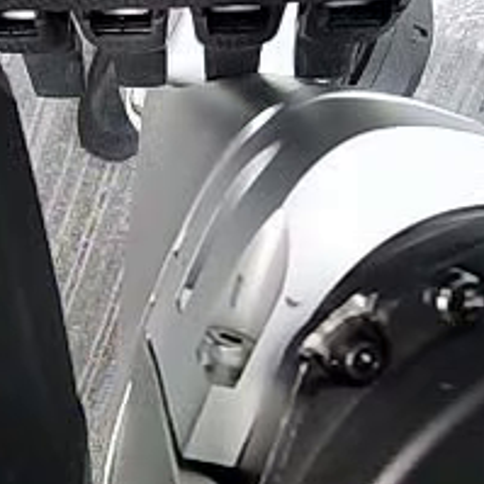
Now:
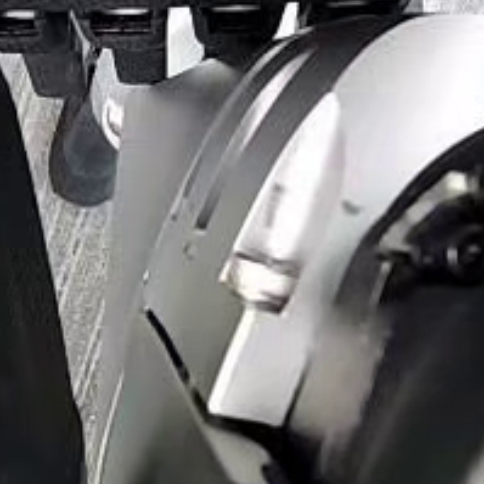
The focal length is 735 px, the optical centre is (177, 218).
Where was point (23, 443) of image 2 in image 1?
on the gripper
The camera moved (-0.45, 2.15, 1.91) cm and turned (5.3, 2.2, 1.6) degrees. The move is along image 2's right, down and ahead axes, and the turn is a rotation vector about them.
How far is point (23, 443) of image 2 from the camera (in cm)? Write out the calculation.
Same point in image 1: it moves with the camera, so can't triangulate
Estimated depth ≈ 6.5 cm
